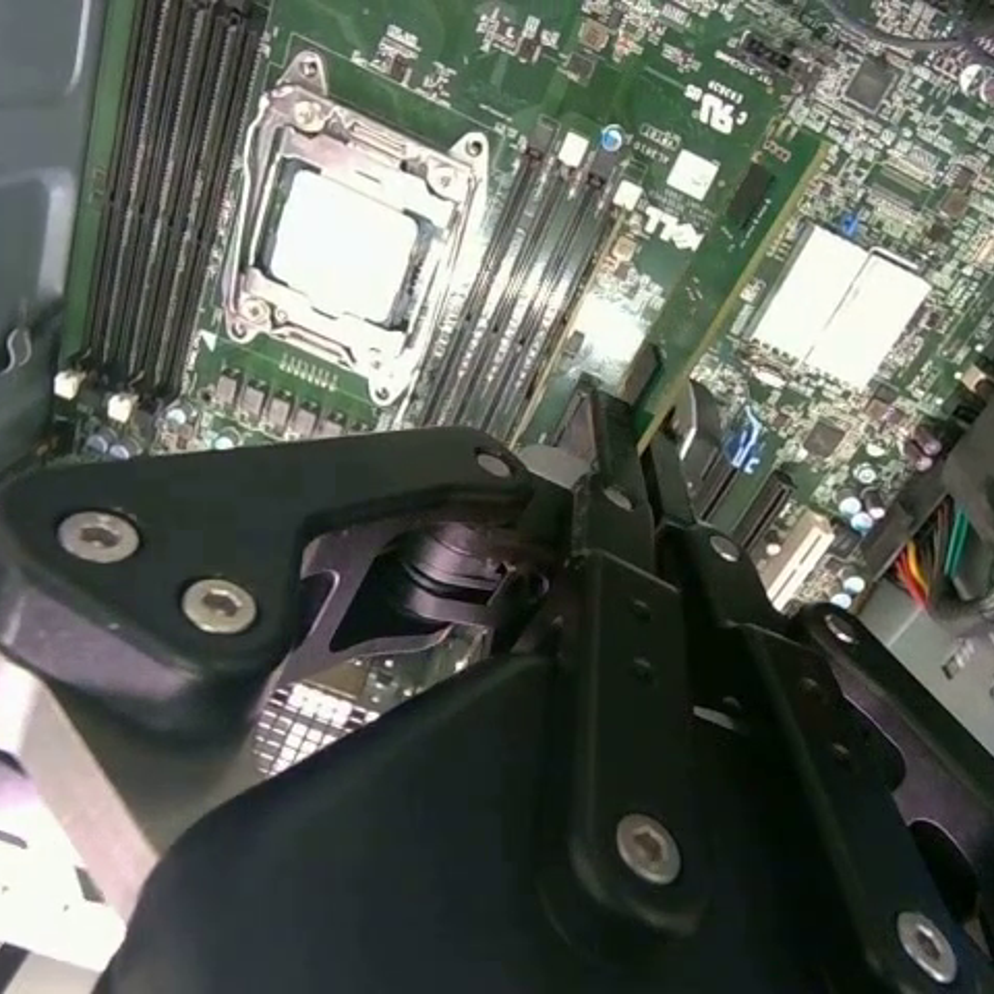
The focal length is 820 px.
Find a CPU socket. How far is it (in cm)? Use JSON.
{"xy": [357, 216], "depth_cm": 26.8}
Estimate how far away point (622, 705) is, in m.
0.077
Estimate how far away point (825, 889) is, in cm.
7.0
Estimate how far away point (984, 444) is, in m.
0.258
